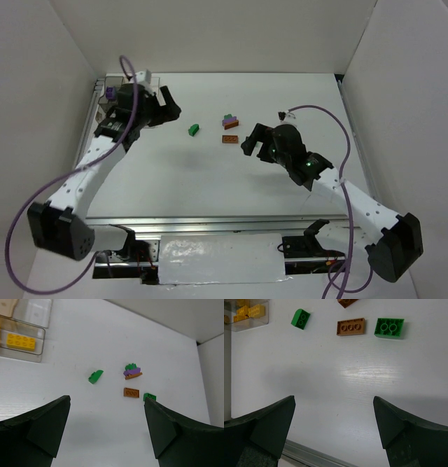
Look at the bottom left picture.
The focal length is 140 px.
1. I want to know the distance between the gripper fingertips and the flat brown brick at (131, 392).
37.4 centimeters.
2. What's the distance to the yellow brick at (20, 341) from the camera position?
36.4 centimeters.
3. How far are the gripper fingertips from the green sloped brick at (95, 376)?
29.0 centimeters.
